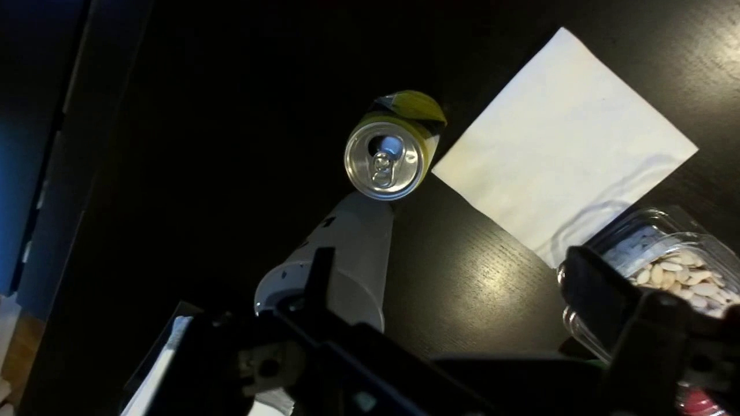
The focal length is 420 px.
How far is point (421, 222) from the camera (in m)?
0.451
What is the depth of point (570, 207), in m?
0.410
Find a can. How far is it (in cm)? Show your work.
Pixel: (394, 137)
Edges: (354, 128), (431, 159)
Size in pixels = √((431 − 354)² + (159 − 128)²) = 83 px
True size ≈ 5.7 cm
Depth = focal length × true size / size in pixels = 420 × 5.7 / 83 = 28.8 cm
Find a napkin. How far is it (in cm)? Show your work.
Pixel: (569, 146)
Edges: (496, 97), (622, 211)
Size in pixels = √((622 − 496)² + (211 − 97)²) = 170 px
True size ≈ 16.2 cm
Depth = focal length × true size / size in pixels = 420 × 16.2 / 170 = 40.0 cm
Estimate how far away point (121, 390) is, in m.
0.680
